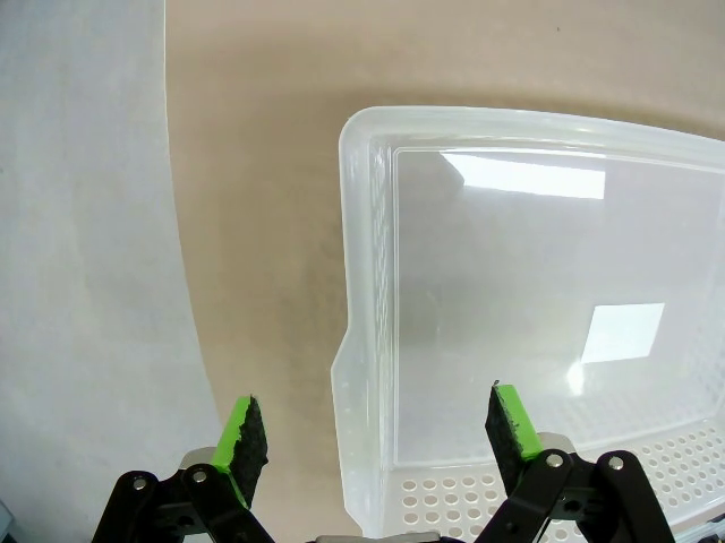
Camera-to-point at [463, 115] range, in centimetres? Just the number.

8.7

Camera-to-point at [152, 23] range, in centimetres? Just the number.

15.0

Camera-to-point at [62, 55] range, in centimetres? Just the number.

16.6

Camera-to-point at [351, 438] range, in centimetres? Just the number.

12.8

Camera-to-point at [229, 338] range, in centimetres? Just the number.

20.3

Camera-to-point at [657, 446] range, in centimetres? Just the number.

21.5

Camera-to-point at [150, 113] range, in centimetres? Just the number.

17.3

